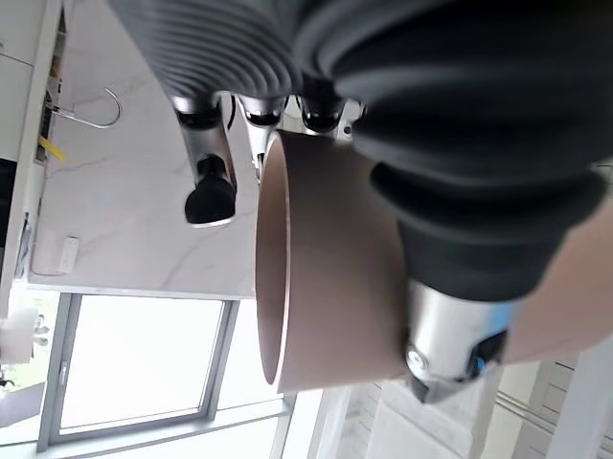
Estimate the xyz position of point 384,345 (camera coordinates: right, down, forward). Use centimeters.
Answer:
(2.2, 3.0, 9.0)

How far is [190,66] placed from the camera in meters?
0.080

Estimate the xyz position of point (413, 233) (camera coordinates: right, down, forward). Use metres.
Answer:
(0.022, -0.003, 0.066)

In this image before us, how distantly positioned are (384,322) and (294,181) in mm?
51

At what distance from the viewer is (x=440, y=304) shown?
0.224 feet

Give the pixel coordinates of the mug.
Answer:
(326, 269)

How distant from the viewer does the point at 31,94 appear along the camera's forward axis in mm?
1179

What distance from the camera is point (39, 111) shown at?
1203 millimetres

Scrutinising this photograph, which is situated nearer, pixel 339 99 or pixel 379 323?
pixel 379 323

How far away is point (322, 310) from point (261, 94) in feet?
0.223

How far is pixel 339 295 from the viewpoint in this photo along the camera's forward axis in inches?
3.38

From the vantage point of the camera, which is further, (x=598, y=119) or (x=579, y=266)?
(x=579, y=266)

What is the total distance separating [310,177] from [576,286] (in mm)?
98

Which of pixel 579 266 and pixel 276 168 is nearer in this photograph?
pixel 579 266

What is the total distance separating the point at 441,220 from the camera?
0.054 metres

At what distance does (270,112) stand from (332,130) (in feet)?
0.094

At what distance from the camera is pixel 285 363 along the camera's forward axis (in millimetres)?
89

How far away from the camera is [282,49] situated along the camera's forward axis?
0.227 ft
